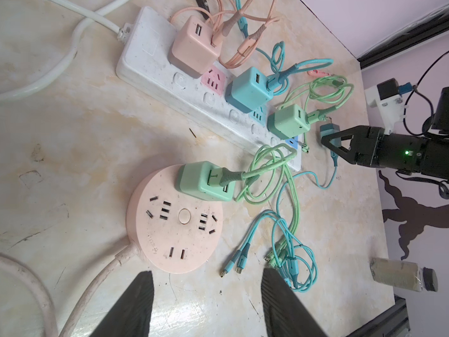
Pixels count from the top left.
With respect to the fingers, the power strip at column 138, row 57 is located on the left.
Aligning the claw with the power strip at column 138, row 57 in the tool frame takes 6.6 centimetres left and 8.0 centimetres up.
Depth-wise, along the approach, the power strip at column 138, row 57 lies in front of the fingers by 17.1 centimetres.
